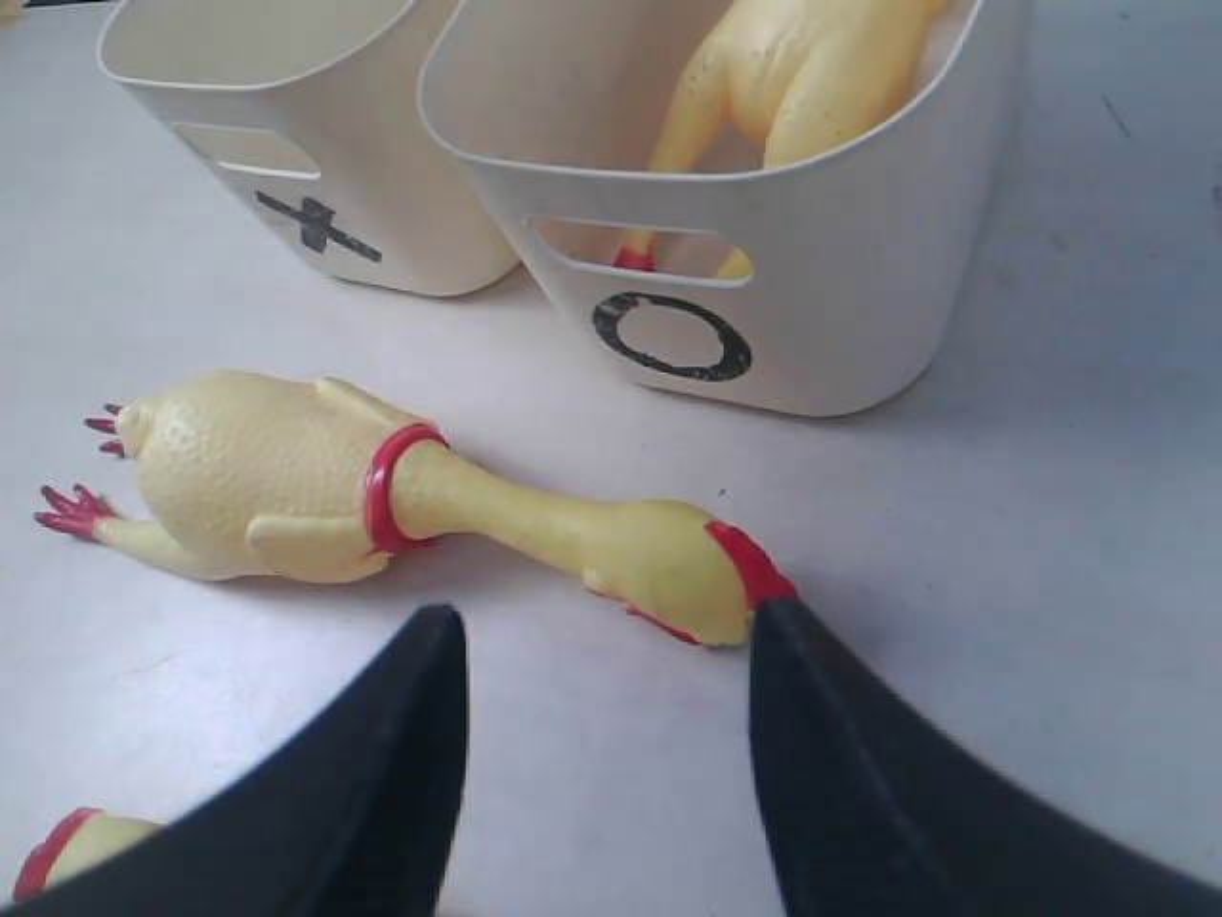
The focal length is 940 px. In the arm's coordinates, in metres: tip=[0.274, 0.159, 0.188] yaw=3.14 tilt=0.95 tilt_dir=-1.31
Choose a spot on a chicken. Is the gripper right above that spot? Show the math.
Chicken: pixel (308, 482)
Where the gripper would land: (825, 861)
Offset right in the picture ≈ -0.173 m
Offset up in the picture ≈ 0.130 m
Picture right, in the arm's axes = (cos(yaw), sin(yaw)) = (cos(3.14), sin(3.14)) = (-1.000, 0.002)
Picture up, in the arm's axes = (-sin(yaw), cos(yaw)) = (-0.002, -1.000)
Move = offset right × picture right + offset up × picture up = -0.173 × (-1.000, 0.002) + 0.130 × (-0.002, -1.000) = (0.173, -0.130) m
Goal = tip + move = (0.274, 0.159) + (0.173, -0.130) = (0.447, 0.029) m
Length of the move = √(0.173² + (-0.130)²) = 0.216 m
Lined up (within 0.02 m)? 0.216 ≥ 0.02, so no
